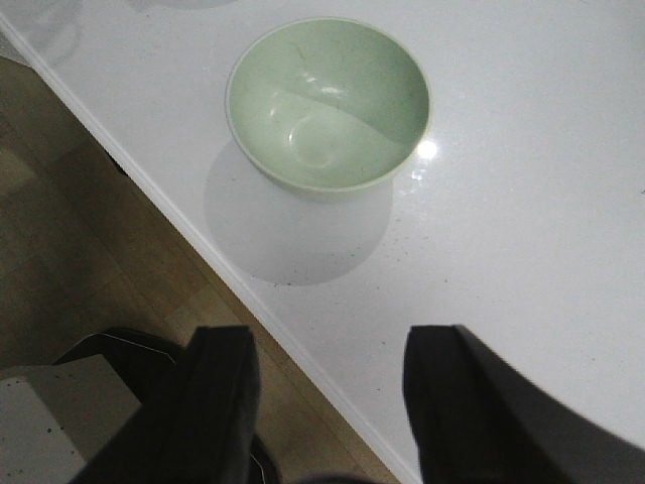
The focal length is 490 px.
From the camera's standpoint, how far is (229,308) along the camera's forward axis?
1.116m

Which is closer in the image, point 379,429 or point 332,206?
point 379,429

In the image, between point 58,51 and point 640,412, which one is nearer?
point 640,412

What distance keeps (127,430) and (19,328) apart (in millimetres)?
1207

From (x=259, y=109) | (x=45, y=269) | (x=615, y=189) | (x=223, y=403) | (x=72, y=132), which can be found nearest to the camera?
(x=223, y=403)

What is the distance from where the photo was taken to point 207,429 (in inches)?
3.13

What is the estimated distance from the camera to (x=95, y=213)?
1.189 m

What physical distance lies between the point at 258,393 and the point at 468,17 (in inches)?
16.18

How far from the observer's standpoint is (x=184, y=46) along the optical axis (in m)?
0.408

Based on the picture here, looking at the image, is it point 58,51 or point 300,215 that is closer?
point 300,215

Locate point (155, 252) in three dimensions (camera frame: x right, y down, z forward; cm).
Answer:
(-38.0, 5.2, 115.6)

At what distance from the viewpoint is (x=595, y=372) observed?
325mm

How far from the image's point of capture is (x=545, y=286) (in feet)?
1.130

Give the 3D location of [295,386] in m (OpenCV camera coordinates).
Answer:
(-0.050, 0.331, 1.055)

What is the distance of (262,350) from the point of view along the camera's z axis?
3.539ft

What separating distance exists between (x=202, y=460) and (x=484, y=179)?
0.338m

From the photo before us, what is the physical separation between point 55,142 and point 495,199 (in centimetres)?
120.3

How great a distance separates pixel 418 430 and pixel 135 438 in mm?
54

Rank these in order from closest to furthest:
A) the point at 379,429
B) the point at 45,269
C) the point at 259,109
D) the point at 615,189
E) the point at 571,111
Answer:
the point at 379,429 → the point at 259,109 → the point at 615,189 → the point at 571,111 → the point at 45,269

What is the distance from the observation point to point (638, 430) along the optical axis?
313mm

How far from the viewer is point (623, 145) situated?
0.387 metres

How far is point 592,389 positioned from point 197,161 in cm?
31.1

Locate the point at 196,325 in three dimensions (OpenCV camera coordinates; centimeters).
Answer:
(-27.3, 21.0, 110.2)
